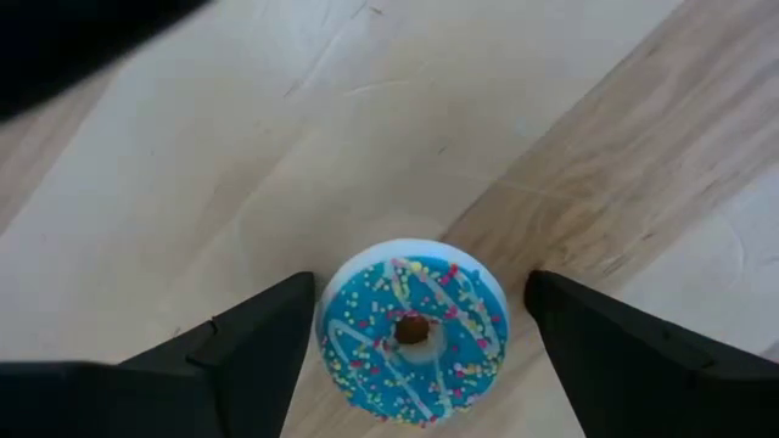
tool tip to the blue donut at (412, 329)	0.8 inches
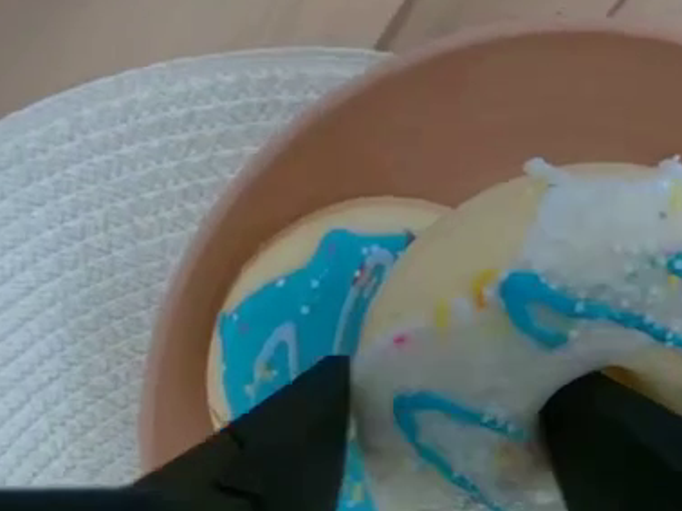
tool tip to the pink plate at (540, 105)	2.7 inches
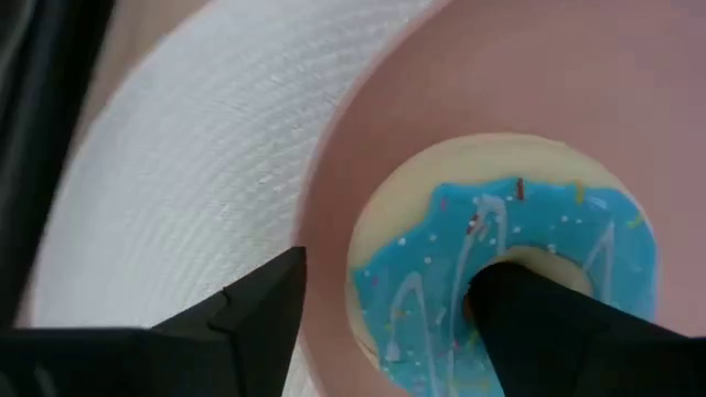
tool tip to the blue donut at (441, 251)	1.0 inches
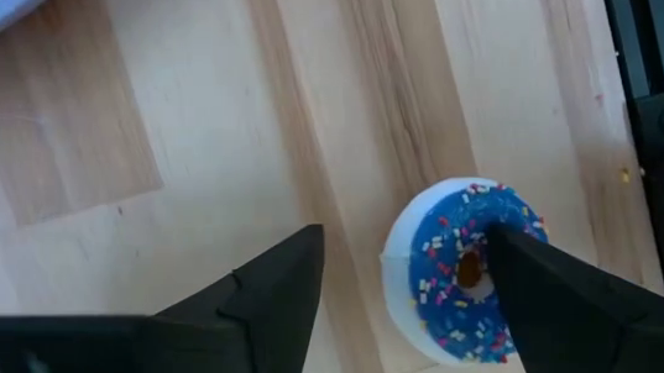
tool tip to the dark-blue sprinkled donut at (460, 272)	0.6 inches
